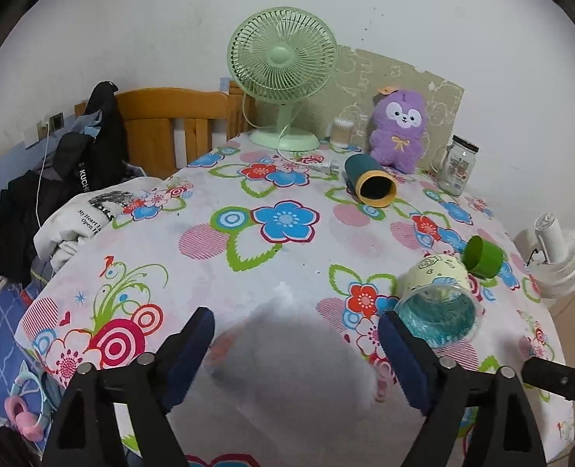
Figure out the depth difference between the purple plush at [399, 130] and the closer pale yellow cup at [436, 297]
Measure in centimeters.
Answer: About 28.2 centimeters.
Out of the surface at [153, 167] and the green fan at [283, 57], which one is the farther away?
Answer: The surface at [153, 167].
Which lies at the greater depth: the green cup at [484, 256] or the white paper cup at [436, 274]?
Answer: The green cup.
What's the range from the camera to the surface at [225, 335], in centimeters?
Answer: About 17.0 centimeters.
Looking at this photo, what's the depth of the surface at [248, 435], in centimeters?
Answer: About 11.0 centimeters.
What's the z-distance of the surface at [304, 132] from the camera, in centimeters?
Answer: About 58.8 centimeters.
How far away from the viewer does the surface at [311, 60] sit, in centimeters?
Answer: About 36.7 centimeters.
